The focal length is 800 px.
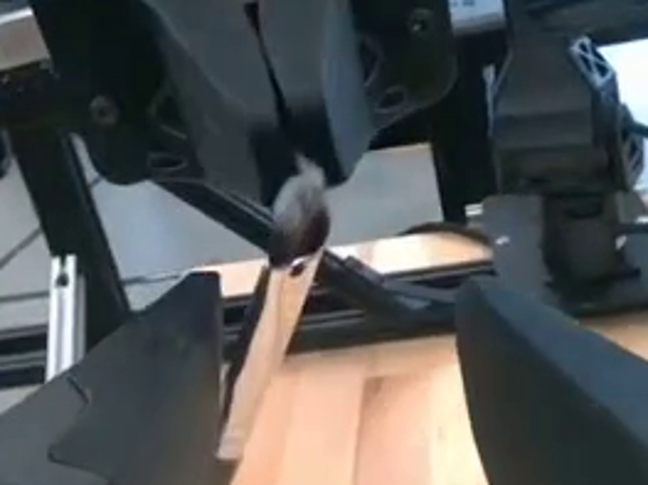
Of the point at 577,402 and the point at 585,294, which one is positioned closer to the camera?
the point at 577,402

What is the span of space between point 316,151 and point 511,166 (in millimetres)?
462

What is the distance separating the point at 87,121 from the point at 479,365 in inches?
3.37

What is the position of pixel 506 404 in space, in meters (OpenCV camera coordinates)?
(0.020, 0.018, 0.092)

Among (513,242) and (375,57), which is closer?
(375,57)

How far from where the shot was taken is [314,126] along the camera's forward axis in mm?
89

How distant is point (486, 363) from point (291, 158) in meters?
0.034

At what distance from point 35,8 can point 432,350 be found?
1.539ft

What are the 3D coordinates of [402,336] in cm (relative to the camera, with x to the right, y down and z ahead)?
(5.7, 6.8, 59.0)

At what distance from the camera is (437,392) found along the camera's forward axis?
0.523 m

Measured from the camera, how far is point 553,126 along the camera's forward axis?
507mm

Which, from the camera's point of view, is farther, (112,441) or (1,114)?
(1,114)

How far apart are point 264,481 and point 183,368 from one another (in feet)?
1.368

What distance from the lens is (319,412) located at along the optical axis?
0.529m

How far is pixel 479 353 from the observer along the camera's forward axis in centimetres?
10.0

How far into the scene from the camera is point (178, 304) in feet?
0.306

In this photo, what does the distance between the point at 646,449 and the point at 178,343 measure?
0.045m

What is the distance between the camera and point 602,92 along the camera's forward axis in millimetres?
497

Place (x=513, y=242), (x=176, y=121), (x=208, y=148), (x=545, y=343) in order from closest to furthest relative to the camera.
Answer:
(x=545, y=343) < (x=208, y=148) < (x=176, y=121) < (x=513, y=242)

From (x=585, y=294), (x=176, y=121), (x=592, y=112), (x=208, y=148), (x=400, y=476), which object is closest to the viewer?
(x=208, y=148)

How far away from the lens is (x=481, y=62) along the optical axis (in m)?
0.912

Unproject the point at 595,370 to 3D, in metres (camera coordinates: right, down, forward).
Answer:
(0.026, 0.012, 0.079)

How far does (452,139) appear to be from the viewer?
0.959 m
